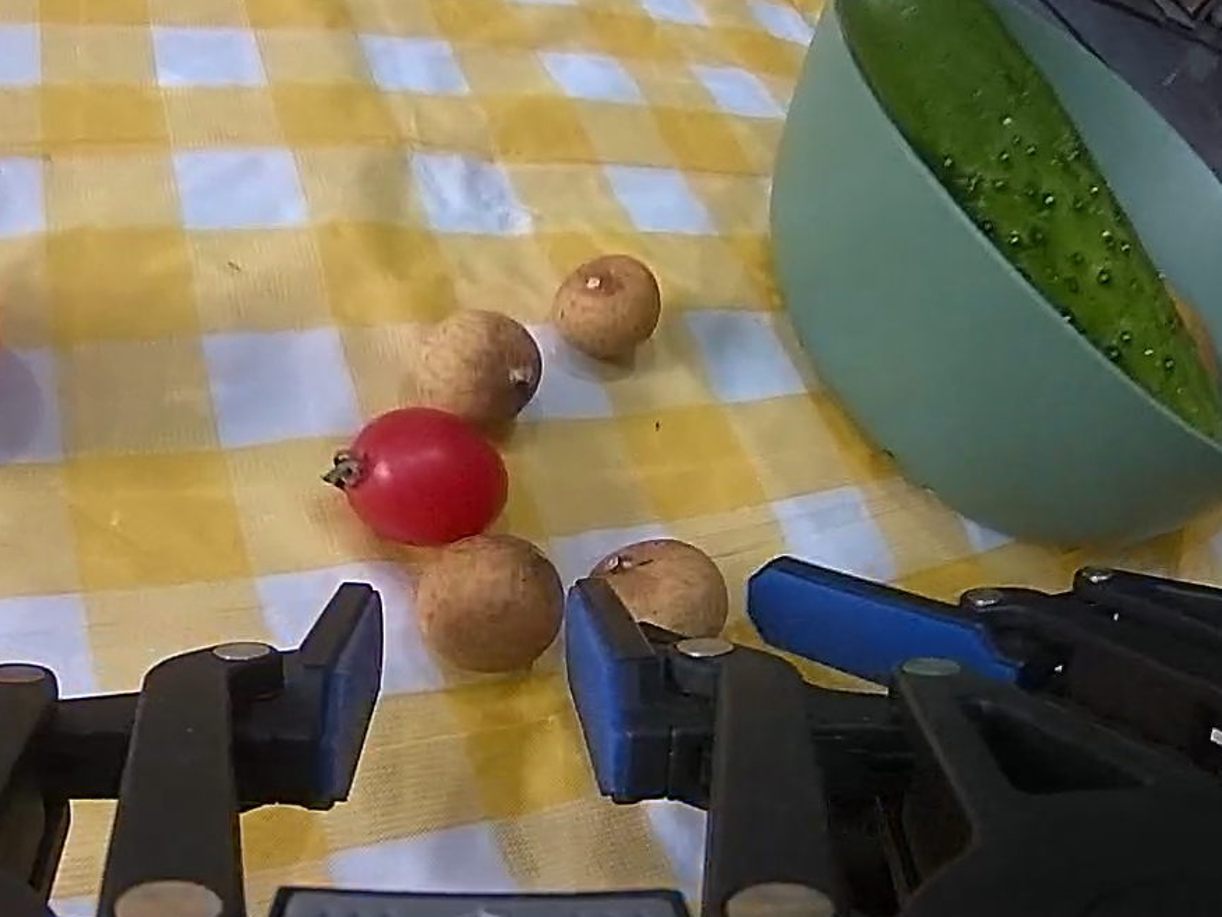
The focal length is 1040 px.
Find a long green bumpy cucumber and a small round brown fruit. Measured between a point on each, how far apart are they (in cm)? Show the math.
Long green bumpy cucumber: at (957, 84), depth ≈ 19.6 cm
Small round brown fruit: at (491, 600), depth ≈ 17.8 cm
Offset in the image plane ≈ 13.9 cm
Depth offset = 19.6 - 17.8 = 1.8 cm
Total distance = √(offset in the image plane² + depth offset²) = √(13.9² + 1.8²) = 14.0 cm
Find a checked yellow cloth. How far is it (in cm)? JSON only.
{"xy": [267, 53], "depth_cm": 28.5}
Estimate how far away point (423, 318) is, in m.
0.242
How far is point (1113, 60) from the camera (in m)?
2.040
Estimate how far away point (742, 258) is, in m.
0.300
